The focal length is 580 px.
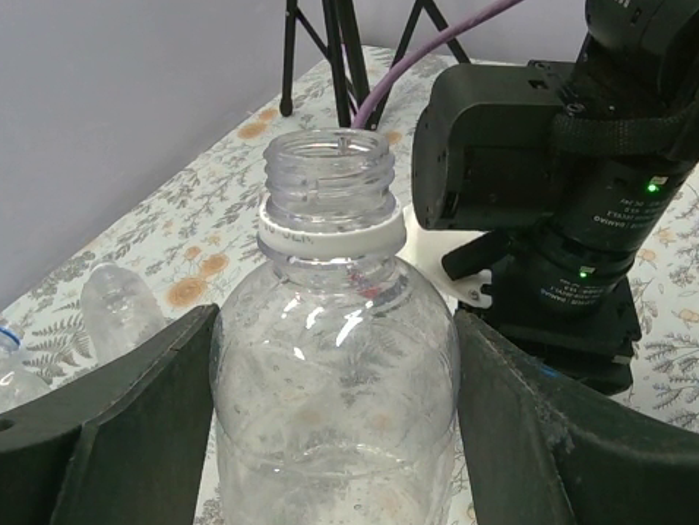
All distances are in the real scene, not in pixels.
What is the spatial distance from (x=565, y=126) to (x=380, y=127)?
498mm

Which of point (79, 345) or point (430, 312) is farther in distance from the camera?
point (79, 345)

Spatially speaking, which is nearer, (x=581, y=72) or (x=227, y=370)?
(x=227, y=370)

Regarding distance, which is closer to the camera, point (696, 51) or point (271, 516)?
point (271, 516)

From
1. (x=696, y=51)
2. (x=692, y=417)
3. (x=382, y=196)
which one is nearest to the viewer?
(x=382, y=196)

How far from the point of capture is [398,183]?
0.624 m

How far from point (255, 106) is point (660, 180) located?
2.243 feet

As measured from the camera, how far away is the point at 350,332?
0.117 m

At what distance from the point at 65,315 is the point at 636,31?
0.566m

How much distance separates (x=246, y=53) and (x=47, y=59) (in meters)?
0.282

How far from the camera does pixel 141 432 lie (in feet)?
0.303

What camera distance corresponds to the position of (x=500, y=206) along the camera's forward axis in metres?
0.245

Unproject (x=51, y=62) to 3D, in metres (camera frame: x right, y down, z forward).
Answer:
(-0.315, -0.212, 0.594)

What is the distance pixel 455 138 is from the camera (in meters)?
0.230

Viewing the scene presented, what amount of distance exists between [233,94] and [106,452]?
778 mm

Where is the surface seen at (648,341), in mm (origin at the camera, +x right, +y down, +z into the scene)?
(223, 59, 428)

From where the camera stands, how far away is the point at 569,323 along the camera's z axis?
1.024 ft

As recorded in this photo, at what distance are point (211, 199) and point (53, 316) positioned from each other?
0.214 meters

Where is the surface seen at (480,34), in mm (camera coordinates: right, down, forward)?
(185, -322, 805)

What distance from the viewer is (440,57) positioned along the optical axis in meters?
0.809

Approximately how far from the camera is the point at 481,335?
12.2cm

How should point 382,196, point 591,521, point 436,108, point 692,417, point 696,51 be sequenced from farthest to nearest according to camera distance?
point 692,417 > point 436,108 > point 696,51 > point 382,196 > point 591,521

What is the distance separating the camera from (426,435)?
12.4 centimetres
